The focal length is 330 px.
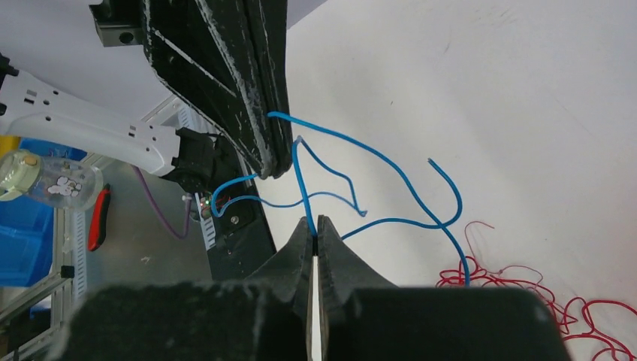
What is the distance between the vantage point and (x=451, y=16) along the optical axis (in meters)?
0.517

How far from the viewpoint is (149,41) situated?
0.144m

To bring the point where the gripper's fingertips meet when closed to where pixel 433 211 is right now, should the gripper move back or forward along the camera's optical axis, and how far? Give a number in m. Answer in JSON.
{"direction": "forward", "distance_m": 0.289}

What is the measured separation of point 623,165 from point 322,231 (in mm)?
425

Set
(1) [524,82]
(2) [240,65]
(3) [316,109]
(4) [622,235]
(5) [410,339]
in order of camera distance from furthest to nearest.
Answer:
(3) [316,109]
(1) [524,82]
(4) [622,235]
(2) [240,65]
(5) [410,339]

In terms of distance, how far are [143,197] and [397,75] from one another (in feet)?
1.954

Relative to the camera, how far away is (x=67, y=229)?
0.821m

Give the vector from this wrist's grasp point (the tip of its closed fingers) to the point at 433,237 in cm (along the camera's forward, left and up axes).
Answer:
(27.9, -15.8, -5.5)

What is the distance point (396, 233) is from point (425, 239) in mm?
39

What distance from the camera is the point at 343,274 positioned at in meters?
0.080

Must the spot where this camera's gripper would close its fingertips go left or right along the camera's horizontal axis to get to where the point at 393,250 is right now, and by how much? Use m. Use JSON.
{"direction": "right", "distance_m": 0.109}

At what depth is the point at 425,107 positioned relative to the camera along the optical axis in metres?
0.488

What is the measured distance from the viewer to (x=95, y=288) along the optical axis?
70.6 cm

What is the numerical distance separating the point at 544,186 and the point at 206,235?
21.16 inches

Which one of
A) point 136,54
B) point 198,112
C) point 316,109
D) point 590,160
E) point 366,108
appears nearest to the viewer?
point 198,112

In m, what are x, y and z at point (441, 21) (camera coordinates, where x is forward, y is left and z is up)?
(0.521, -0.205, 0.261)

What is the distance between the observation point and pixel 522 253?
0.379 metres

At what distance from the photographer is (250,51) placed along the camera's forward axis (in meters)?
0.123

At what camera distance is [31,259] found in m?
1.012

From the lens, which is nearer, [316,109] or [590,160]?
[590,160]

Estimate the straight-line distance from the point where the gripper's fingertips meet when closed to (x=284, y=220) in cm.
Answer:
39.7

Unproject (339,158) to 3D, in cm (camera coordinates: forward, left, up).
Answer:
(52.9, -3.9, 4.0)

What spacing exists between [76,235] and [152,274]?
1.024ft

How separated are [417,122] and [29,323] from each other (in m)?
0.978

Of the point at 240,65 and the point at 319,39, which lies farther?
the point at 319,39

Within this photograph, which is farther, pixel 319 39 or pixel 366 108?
pixel 319 39

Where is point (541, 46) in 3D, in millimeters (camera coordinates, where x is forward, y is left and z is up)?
(440, -313, 188)
